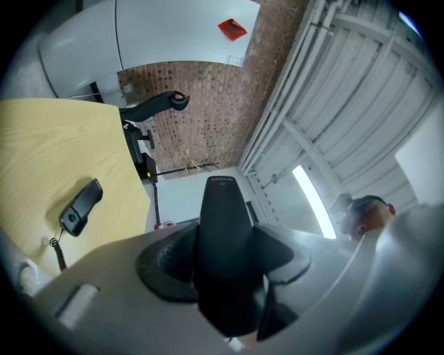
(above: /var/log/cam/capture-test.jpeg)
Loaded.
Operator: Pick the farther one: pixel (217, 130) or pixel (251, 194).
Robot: pixel (251, 194)
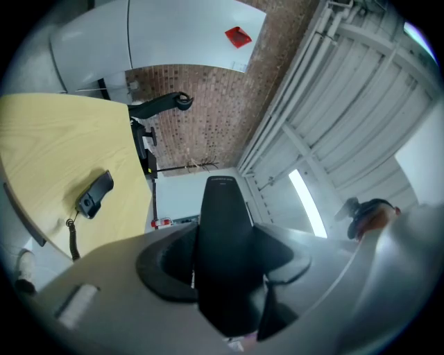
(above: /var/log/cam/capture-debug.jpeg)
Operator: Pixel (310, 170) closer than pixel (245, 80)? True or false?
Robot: false
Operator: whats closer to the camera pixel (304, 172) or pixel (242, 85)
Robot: pixel (242, 85)
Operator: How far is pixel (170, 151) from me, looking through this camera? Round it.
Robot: 2.0 metres
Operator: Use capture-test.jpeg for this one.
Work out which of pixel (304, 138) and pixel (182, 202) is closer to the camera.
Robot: pixel (304, 138)
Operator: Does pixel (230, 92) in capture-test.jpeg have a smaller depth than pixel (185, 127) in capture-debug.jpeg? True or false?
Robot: true
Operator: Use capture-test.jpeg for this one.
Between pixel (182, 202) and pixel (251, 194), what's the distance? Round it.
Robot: 1.9 metres
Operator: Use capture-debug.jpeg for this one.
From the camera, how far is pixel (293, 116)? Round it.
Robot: 1.5 metres
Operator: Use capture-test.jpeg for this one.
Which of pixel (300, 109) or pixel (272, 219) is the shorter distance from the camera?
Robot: pixel (300, 109)
